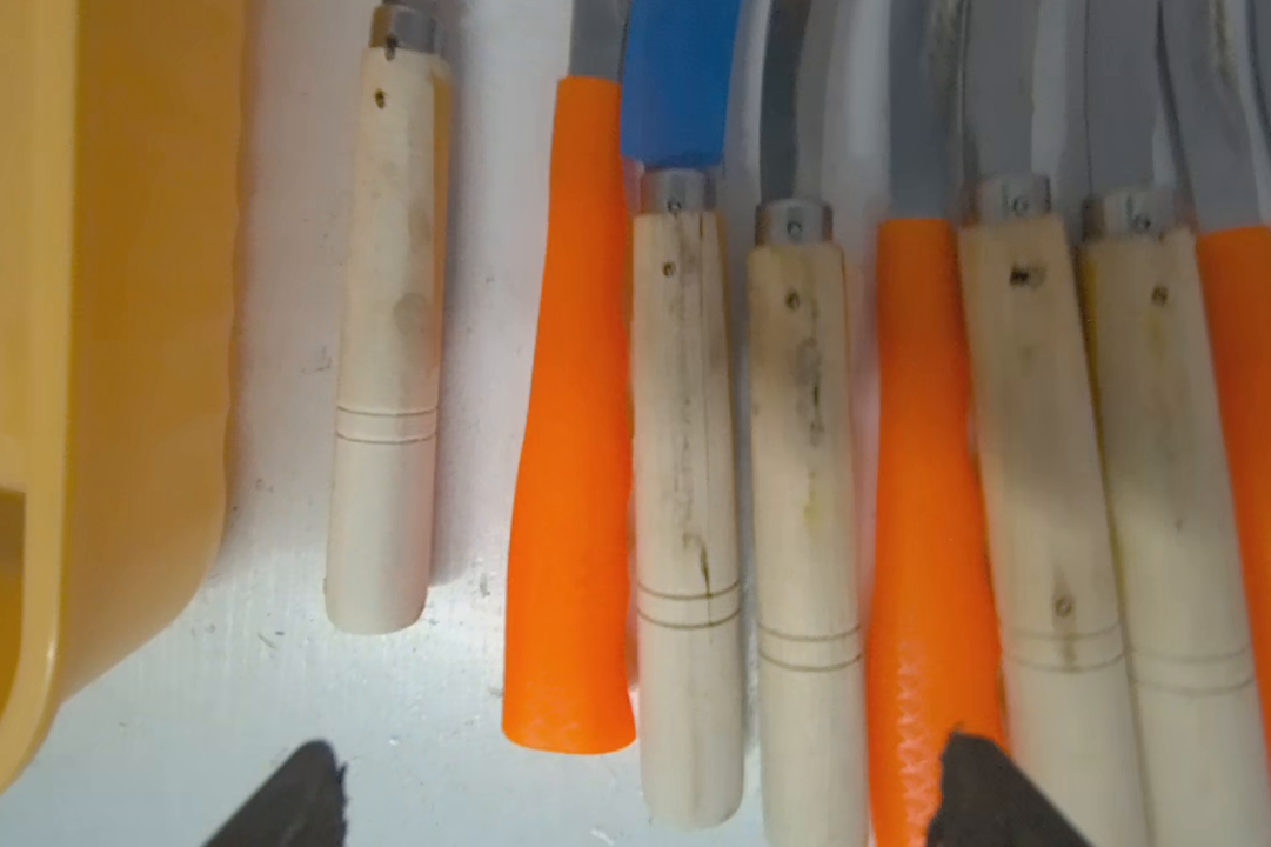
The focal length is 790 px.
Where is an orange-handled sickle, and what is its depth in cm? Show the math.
Position in the image: (930, 599)
Edge pixels: (874, 580), (987, 576)
Apparent size = sqrt((987 - 874)^2 + (580 - 576)^2) = 113 px
True size ≈ 2.2 cm
Distance from the camera = focal length * true size / apparent size = 790 * 2.2 / 113 = 15.4 cm
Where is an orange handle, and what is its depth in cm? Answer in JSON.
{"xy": [569, 712], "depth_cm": 17.4}
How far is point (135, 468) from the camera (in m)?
0.152
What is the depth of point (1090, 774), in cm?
15.0
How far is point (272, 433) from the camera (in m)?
0.198
